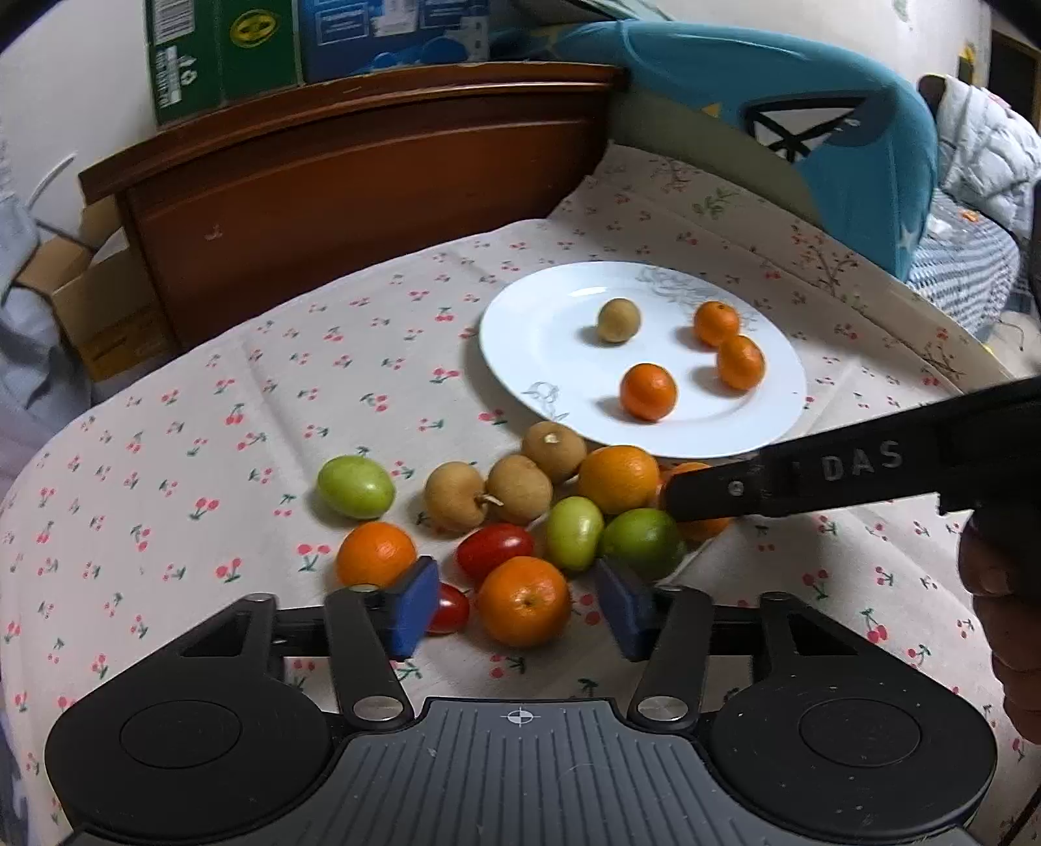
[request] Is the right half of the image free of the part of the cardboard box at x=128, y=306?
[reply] yes
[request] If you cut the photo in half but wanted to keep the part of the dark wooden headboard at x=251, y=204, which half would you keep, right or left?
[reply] left
